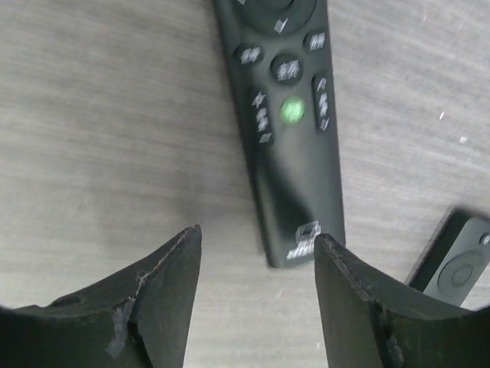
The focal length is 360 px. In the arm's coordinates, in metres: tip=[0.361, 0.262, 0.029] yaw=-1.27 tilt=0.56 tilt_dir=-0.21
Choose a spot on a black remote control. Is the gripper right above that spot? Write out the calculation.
Black remote control: pixel (275, 30)
Going straight down, the gripper lands at: (247, 222)
Offset right in the picture ~ 0.006 m
Offset up in the picture ~ 0.080 m
Picture right, in the arm's axes = (cos(yaw), sin(yaw)) = (cos(-1.27), sin(-1.27)) = (0.296, -0.955)
Picture up, in the arm's axes = (-sin(yaw), cos(yaw)) = (0.955, 0.296)
Move = offset right * picture right + offset up * picture up = 0.006 * (0.296, -0.955) + 0.080 * (0.955, 0.296) = (0.078, 0.018) m
New position = tip + move = (0.361, 0.262) + (0.078, 0.018) = (0.439, 0.280) m
Distance to move = sqrt(0.078**2 + 0.018**2) = 0.080 m
Lined up (within 0.02 m)? 0.080 >= 0.02, so no
